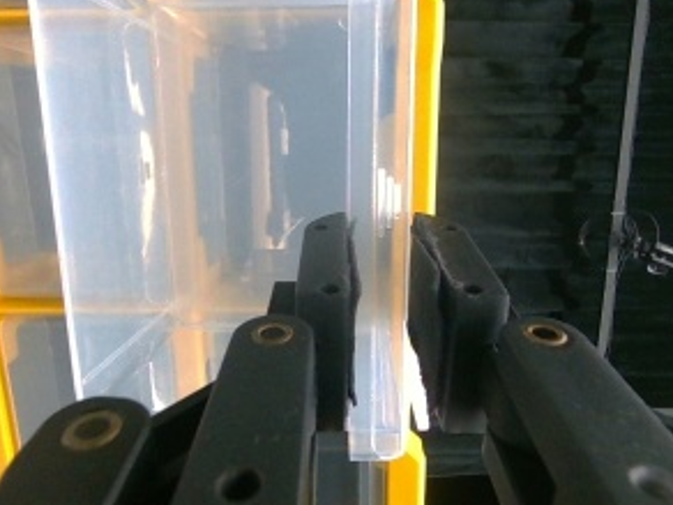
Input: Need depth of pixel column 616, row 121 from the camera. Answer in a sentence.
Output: The depth of pixel column 616, row 121 is 1.98 m.
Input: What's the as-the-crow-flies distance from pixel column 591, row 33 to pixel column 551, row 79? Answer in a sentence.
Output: The Euclidean distance from pixel column 591, row 33 to pixel column 551, row 79 measures 0.24 m.
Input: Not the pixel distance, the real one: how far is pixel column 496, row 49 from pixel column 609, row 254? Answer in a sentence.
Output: A straight line from pixel column 496, row 49 to pixel column 609, row 254 would be 0.95 m long.
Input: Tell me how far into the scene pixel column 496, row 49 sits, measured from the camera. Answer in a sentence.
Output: The distance between the lens and pixel column 496, row 49 is 1.95 m.
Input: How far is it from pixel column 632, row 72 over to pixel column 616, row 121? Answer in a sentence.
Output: The distance from pixel column 632, row 72 to pixel column 616, row 121 is 0.19 m.
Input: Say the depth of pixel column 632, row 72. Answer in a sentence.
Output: From the lens, pixel column 632, row 72 is about 1.95 m away.
